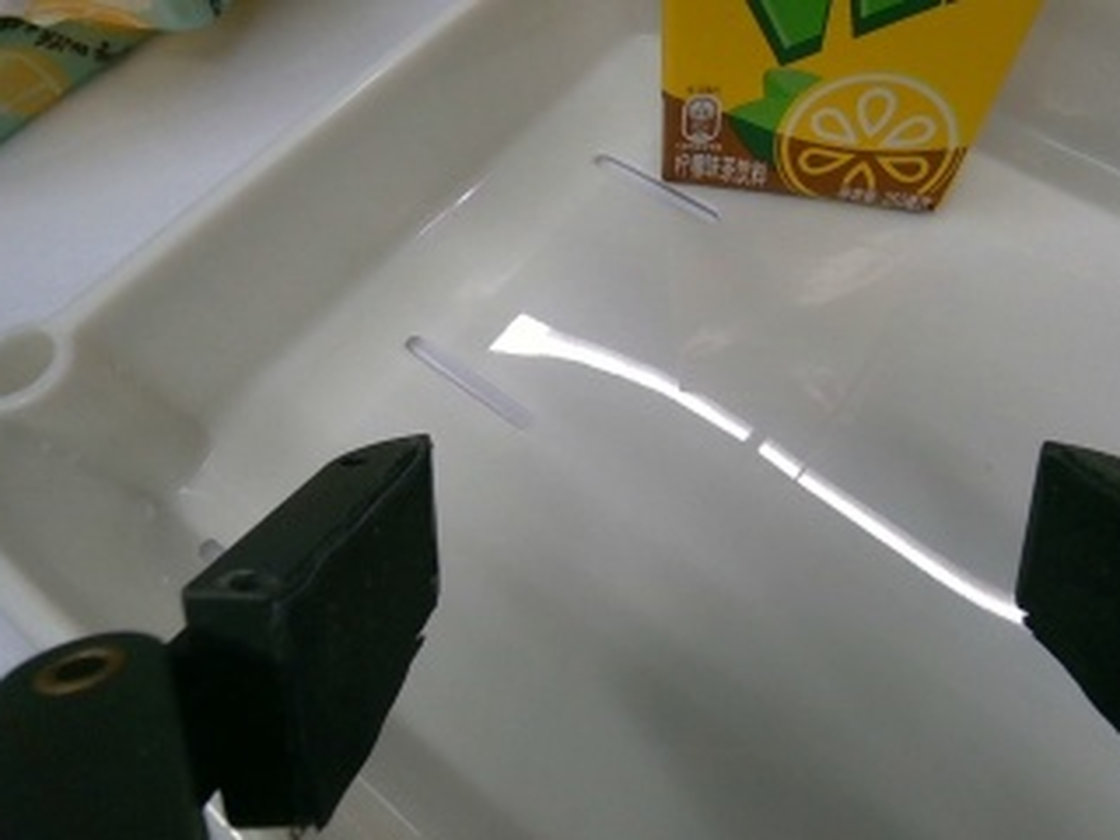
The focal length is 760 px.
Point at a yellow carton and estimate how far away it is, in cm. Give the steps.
Pixel: (827, 96)
Endpoints: (666, 105), (988, 105)
Span in the image = 988 − 666 = 322 px
Physical span ≈ 6.3 cm
Distance from the camera = focal length × physical span / span in the image = 760 × 6.3 / 322 = 14.9 cm
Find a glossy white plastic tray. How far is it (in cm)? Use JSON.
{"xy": [740, 390], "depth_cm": 15.5}
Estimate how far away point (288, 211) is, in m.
0.15
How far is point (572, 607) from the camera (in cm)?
13.9
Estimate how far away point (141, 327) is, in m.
0.13
